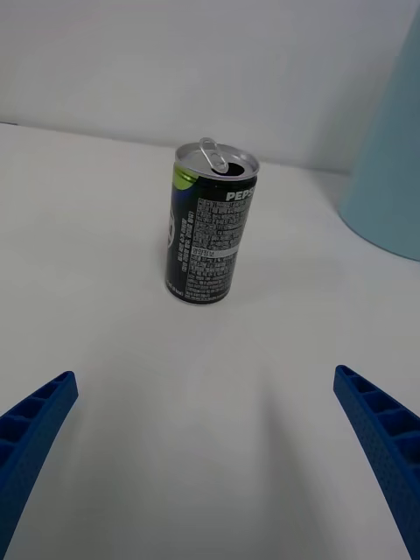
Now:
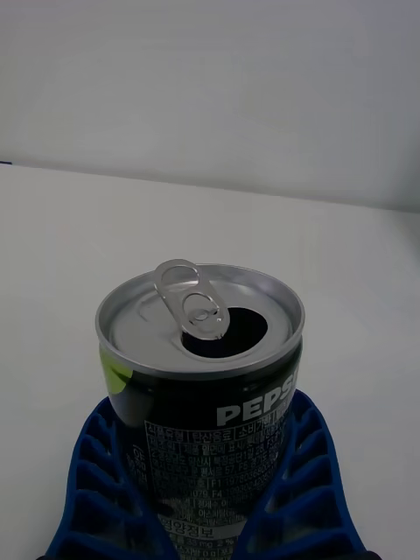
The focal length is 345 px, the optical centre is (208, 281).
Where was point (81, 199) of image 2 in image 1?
[87, 151]
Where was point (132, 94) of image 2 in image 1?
[129, 75]
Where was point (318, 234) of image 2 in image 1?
[262, 181]
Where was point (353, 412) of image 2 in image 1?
[285, 261]
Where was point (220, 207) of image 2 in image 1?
hidden
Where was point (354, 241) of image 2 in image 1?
[286, 185]
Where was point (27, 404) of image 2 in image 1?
[93, 254]
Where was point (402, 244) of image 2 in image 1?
[316, 189]
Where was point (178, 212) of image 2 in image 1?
[164, 163]
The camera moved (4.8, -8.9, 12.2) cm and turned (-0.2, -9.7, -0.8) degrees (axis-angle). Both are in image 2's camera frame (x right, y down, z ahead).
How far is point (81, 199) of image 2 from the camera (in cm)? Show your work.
In image 1: (87, 151)
Lens distortion: small
With the camera's turn undone = (87, 151) rotated by (0.2, 9.7, 0.8) degrees = (151, 154)
Disparity in x = 151 - 81 = 70 px
Pixels from centre = 151 - 208 = -57 px
Depth = (focal length · move right - pixels from centre · move ahead) / disparity = (345 · 4.8 - (-57) · 12.2) / 70 = (1656 - (-695.4)) / 70 = 2351.4 / 70 = 33.6 cm
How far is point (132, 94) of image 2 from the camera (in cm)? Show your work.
In image 1: (129, 75)
Lens distortion: small
With the camera's turn undone = (129, 75) rotated by (0.2, 9.7, 0.8) degrees = (191, 77)
Disparity in x = 191 - 132 = 59 px
Pixels from centre = 191 - 208 = -17 px
Depth = (focal length · move right - pixels from centre · move ahead) / disparity = (345 · 4.8 - (-17) · 12.2) / 59 = (1656 - (-207.4)) / 59 = 1863.4 / 59 = 31.6 cm
